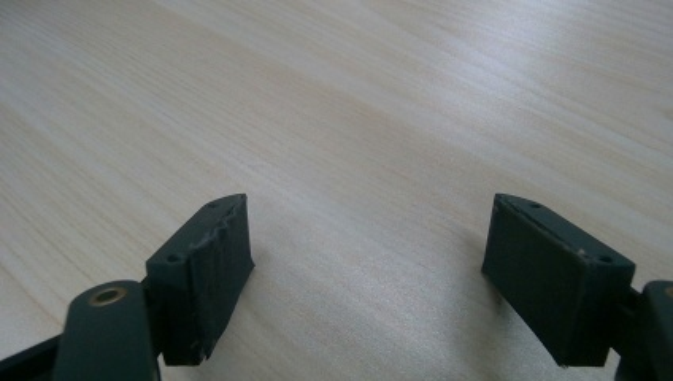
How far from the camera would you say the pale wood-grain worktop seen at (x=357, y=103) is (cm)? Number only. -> 14.2
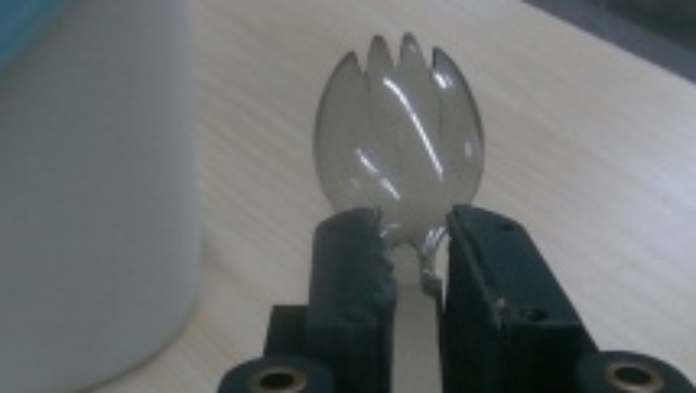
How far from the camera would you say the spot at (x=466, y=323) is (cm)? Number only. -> 8.6
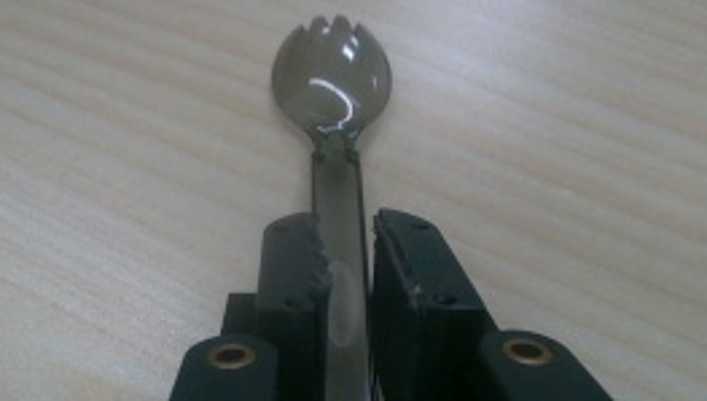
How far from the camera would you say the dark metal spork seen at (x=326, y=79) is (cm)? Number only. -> 14.4
